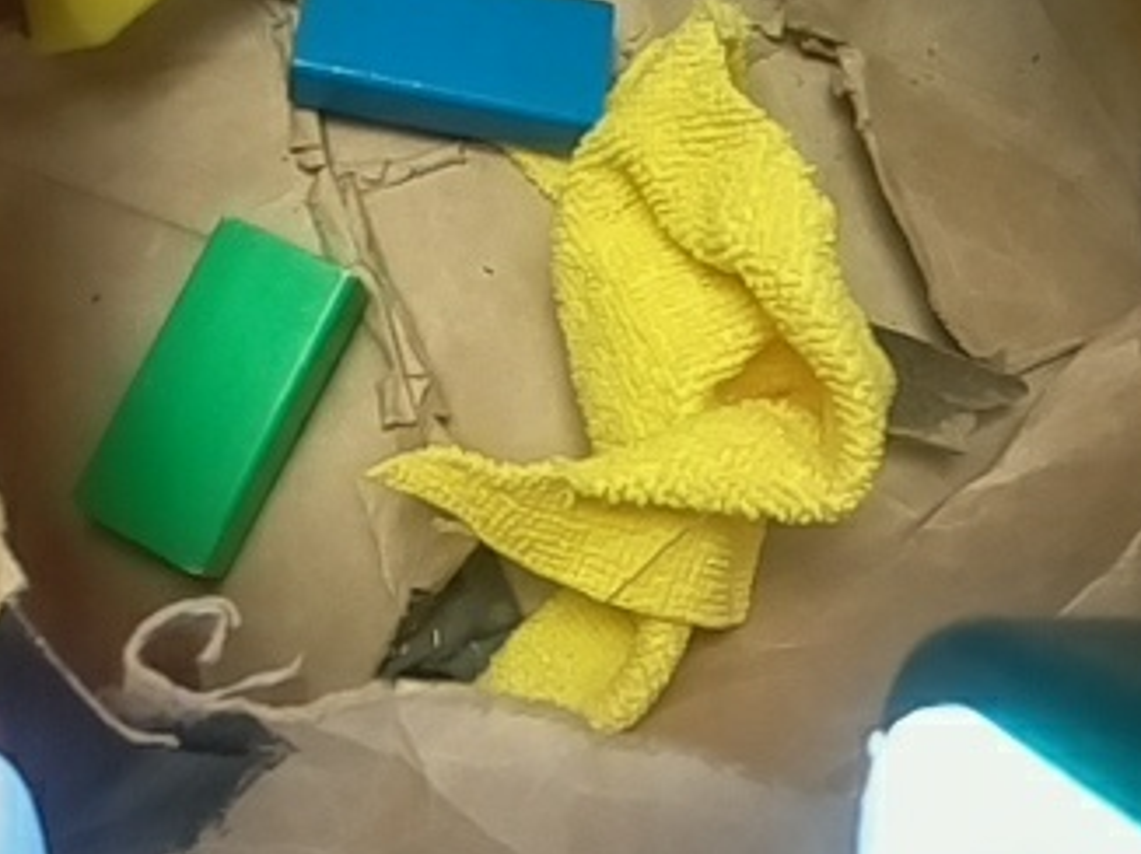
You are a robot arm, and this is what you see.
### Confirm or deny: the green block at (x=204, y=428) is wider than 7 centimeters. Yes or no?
No.

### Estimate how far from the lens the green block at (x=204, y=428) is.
About 0.212 meters.

